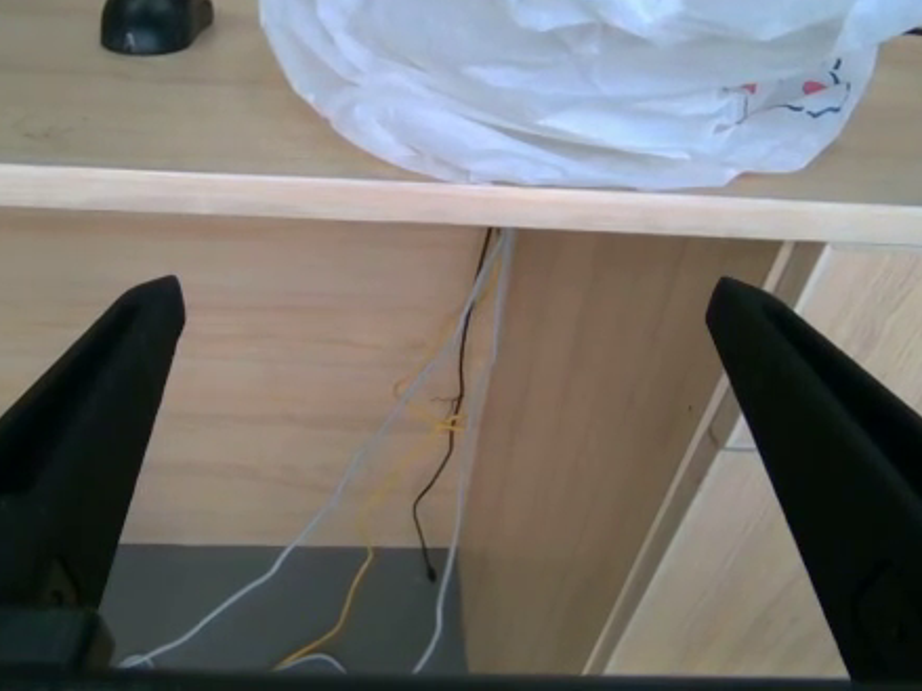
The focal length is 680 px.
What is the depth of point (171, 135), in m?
0.297
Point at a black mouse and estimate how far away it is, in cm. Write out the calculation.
Position in the image: (156, 9)
Edges: (101, 16), (213, 16)
Size in pixels = 213 − 101 = 112 px
Actual size ≈ 6.6 cm
Depth = focal length × actual size / size in pixels = 680 × 6.6 / 112 = 40.1 cm
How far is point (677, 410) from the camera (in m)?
0.403
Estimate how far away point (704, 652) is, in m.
0.495
